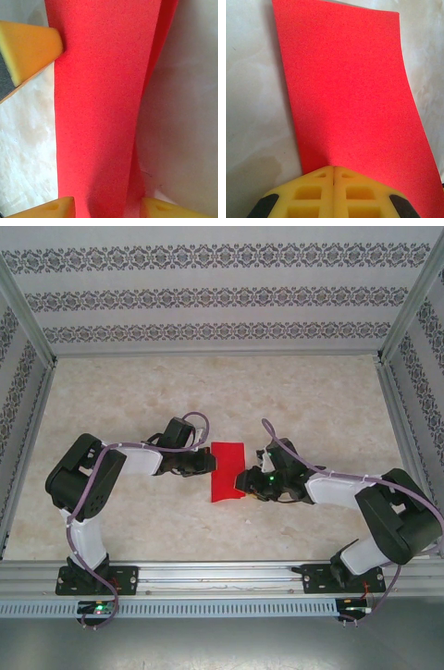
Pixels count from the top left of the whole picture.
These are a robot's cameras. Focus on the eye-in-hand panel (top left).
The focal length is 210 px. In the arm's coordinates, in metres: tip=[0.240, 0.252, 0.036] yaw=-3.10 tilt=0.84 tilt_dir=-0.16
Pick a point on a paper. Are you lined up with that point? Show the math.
Paper: pixel (101, 105)
Going straight down, the gripper lands at: (128, 194)
Gap right in the image: about -0.026 m
Gap up in the image: about 0.039 m
Image right, in the arm's axes = (cos(yaw), sin(yaw)) = (cos(-3.10), sin(-3.10)) = (-0.999, -0.042)
Image up, in the arm's axes = (-sin(yaw), cos(yaw)) = (0.042, -0.999)
Move = gap right * image right + gap up * image up = -0.026 * (-0.999, -0.042) + 0.039 * (0.042, -0.999) = (0.028, -0.038) m
Target = tip + move = (0.240, 0.252) + (0.028, -0.038) = (0.268, 0.214) m
Length of the move = sqrt(0.028^2 + (-0.038)^2) = 0.047 m
Lined up (within 0.02 m)? 0.047 >= 0.02, so no
